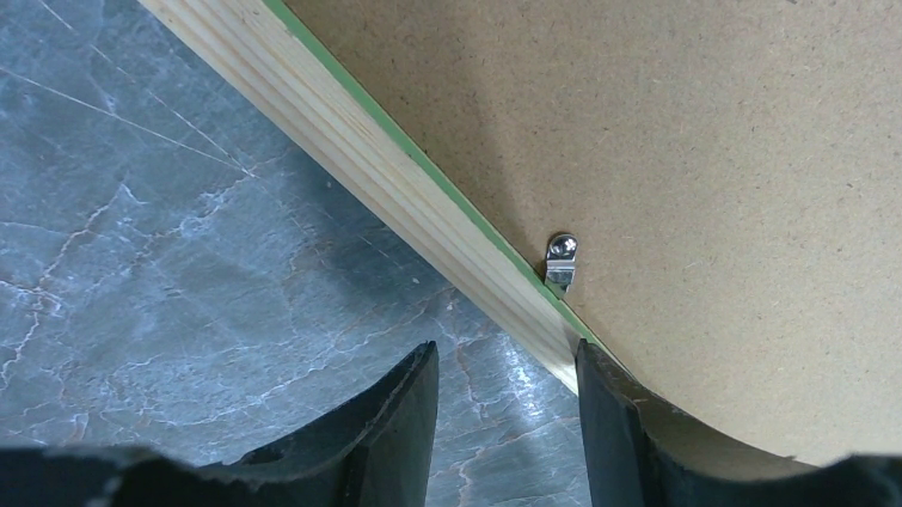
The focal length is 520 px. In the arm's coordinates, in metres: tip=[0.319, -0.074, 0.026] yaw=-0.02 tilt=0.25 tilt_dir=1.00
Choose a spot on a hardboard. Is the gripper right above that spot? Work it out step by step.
Hardboard: at (761, 144)
Spot straight below the gripper: (508, 352)
Offset right in the picture ≈ 0.064 m
Offset up in the picture ≈ 0.057 m
Picture right, in the arm's axes = (cos(yaw), sin(yaw)) = (cos(-0.02), sin(-0.02)) = (1.000, -0.020)
Picture up, in the arm's axes = (-sin(yaw), cos(yaw)) = (0.020, 1.000)
Move = offset right * picture right + offset up * picture up = 0.064 * (1.000, -0.020) + 0.057 * (0.020, 1.000) = (0.065, 0.056) m
New position = tip + move = (0.319, -0.074) + (0.065, 0.056) = (0.384, -0.018) m
Length of the move = sqrt(0.065^2 + 0.056^2) = 0.086 m
Lined up (within 0.02 m)? 0.086 >= 0.02, so no
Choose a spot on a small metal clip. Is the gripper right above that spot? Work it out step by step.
Small metal clip: at (560, 256)
Spot straight below the gripper: (508, 352)
Offset right in the picture ≈ 0.015 m
Offset up in the picture ≈ 0.027 m
Picture right, in the arm's axes = (cos(yaw), sin(yaw)) = (cos(-0.02), sin(-0.02)) = (1.000, -0.020)
Picture up, in the arm's axes = (-sin(yaw), cos(yaw)) = (0.020, 1.000)
Move = offset right * picture right + offset up * picture up = 0.015 * (1.000, -0.020) + 0.027 * (0.020, 1.000) = (0.016, 0.027) m
New position = tip + move = (0.319, -0.074) + (0.016, 0.027) = (0.335, -0.047) m
Length of the move = sqrt(0.016^2 + 0.027^2) = 0.031 m
Lined up (within 0.02 m)? 0.031 >= 0.02, so no
